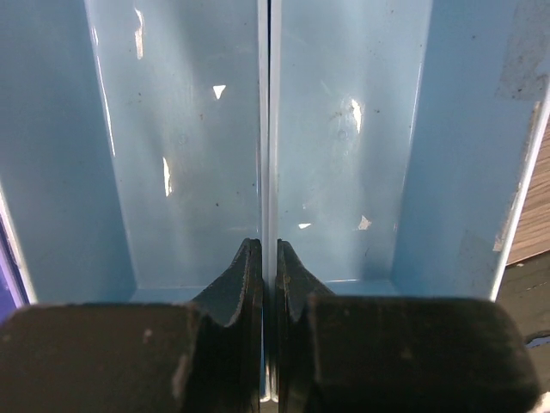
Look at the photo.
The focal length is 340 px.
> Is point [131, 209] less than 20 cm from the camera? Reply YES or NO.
YES
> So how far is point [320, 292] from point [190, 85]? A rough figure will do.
around 11 cm
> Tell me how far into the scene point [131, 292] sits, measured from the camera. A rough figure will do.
around 18 cm
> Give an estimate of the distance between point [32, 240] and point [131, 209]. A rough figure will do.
around 5 cm
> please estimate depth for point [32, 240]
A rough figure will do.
around 12 cm
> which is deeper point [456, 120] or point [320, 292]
point [456, 120]
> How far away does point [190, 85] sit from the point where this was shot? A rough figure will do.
around 15 cm
